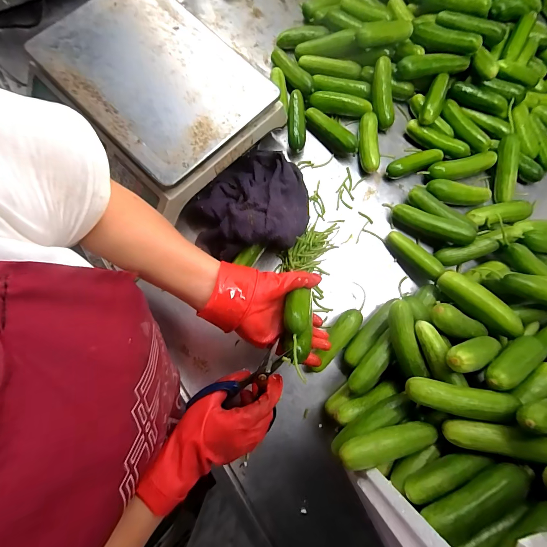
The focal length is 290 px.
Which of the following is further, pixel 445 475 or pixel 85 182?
pixel 445 475

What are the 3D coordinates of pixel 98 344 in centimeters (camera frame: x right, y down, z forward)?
(-12.8, 5.2, 21.2)

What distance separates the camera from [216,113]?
1.353ft

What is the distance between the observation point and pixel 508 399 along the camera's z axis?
316 mm

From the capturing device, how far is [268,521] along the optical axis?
0.397 meters

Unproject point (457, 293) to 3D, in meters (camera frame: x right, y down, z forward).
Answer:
(0.268, 0.029, 0.423)

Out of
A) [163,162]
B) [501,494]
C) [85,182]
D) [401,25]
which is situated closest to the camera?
[85,182]

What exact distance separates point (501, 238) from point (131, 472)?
56.9 cm

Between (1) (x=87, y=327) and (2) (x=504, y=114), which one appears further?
(2) (x=504, y=114)

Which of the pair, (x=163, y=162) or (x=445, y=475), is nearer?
(x=445, y=475)

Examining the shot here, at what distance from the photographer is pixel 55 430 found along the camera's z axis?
0.179m

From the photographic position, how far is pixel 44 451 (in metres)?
0.171

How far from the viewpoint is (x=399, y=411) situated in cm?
35.0

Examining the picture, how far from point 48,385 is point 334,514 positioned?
1.352 feet

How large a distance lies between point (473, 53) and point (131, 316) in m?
0.700

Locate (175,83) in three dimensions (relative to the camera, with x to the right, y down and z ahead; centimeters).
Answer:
(-14.4, -28.0, 42.7)

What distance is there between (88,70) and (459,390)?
0.645m

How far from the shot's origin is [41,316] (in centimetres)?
17.9

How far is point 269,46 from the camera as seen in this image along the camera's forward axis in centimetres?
58.4

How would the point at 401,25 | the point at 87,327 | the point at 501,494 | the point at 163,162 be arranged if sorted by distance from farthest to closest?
the point at 401,25 > the point at 163,162 > the point at 501,494 > the point at 87,327

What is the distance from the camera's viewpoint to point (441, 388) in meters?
0.321

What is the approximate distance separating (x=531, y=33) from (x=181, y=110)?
68.3cm

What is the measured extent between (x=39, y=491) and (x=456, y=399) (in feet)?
1.190
